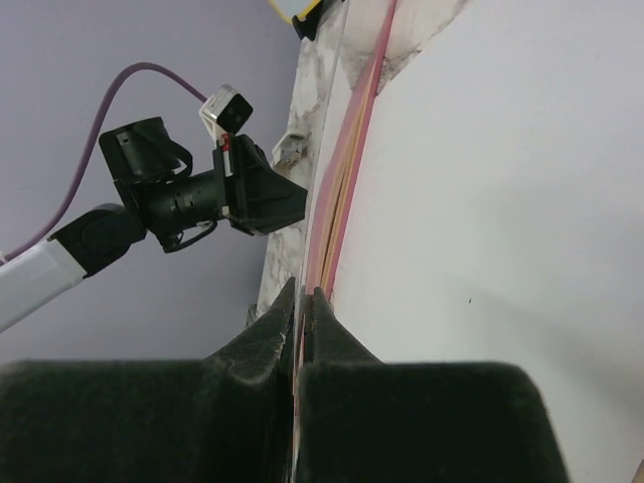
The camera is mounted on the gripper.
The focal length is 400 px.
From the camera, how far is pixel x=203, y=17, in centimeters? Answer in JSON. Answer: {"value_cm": 62}
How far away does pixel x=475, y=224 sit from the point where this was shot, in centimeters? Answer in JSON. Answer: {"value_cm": 22}
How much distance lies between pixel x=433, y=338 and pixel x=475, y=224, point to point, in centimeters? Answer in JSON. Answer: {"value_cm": 8}
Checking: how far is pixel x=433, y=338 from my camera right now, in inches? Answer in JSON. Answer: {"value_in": 10}
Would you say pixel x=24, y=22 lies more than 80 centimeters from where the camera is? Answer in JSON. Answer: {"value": false}
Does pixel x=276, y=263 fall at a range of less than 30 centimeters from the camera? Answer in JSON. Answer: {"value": false}
